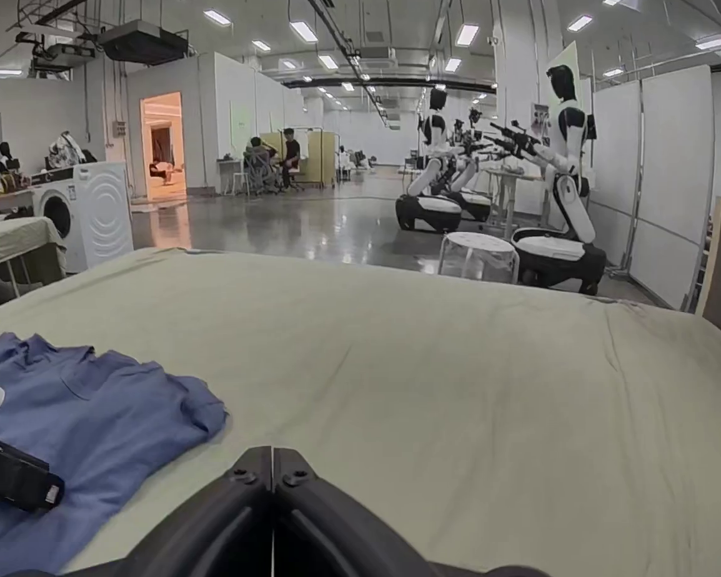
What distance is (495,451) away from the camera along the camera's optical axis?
367 mm

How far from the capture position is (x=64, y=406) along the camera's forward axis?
324 millimetres

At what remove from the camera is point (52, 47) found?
3873mm

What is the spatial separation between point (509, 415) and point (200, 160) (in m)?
7.687

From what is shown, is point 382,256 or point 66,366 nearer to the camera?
point 66,366

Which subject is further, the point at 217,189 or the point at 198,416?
the point at 217,189

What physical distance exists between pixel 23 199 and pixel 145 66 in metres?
6.103

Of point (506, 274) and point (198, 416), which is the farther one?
point (506, 274)

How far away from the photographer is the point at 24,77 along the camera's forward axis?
387.0 cm

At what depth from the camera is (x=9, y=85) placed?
11.806 feet

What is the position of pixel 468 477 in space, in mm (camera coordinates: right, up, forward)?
(121, -189, 329)

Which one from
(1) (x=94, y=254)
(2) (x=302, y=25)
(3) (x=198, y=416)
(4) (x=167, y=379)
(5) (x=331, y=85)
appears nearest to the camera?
(3) (x=198, y=416)

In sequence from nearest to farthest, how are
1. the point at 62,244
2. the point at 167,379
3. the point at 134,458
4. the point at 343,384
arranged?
the point at 134,458, the point at 167,379, the point at 343,384, the point at 62,244

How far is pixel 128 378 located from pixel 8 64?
8.206 m

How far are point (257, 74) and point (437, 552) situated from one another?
8892mm

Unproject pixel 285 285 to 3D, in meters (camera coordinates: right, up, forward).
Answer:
(-0.173, 0.006, 0.812)

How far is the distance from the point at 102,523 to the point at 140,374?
226 millimetres

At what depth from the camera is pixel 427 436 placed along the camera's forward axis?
38.6 cm

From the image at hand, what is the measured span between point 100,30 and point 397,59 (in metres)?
6.547

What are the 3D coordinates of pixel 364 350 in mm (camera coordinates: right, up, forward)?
(8, -97, 562)

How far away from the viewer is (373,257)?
2.954 metres

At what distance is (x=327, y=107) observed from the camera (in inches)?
286.08

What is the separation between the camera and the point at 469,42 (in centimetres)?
614.2
